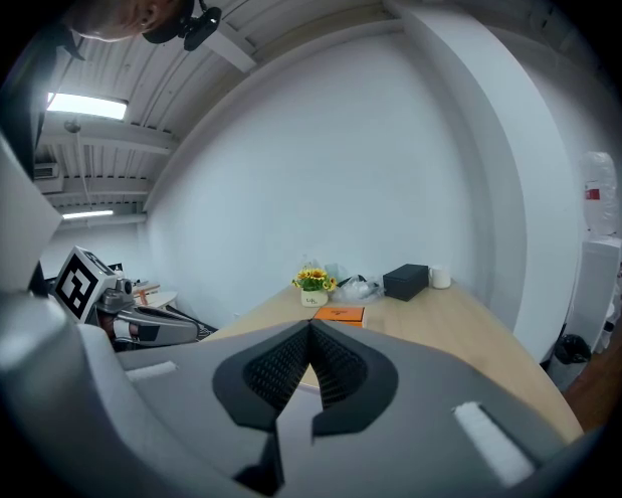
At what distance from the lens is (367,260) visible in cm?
83.2

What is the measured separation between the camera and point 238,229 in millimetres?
1183

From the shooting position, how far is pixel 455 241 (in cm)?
62.2

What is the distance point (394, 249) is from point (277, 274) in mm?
799

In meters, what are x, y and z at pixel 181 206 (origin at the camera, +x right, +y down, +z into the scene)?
(-1.613, -0.518, 1.519)

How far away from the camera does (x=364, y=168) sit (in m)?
0.757

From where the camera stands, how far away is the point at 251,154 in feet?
3.329

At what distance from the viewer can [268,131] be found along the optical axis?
3.049 ft

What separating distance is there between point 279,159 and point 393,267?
3.266 feet

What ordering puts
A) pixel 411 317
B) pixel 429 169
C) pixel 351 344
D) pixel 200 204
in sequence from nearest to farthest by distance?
pixel 351 344 → pixel 411 317 → pixel 429 169 → pixel 200 204

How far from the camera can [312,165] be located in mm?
867

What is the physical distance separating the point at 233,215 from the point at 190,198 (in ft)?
2.629

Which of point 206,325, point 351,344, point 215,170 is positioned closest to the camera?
point 351,344

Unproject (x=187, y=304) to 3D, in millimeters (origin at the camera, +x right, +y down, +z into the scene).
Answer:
(-1936, 870, 1929)

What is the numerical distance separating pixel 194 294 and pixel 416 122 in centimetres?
279.5

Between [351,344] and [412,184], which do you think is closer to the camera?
[351,344]

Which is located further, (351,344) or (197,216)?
(197,216)

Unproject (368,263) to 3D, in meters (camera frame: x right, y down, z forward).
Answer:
(0.327, 0.081, 0.832)

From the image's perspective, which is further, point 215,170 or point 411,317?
point 215,170

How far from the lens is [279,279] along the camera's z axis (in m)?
1.102

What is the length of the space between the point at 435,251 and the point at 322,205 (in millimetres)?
693

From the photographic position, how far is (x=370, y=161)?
0.737 m

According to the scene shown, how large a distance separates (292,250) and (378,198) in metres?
0.619
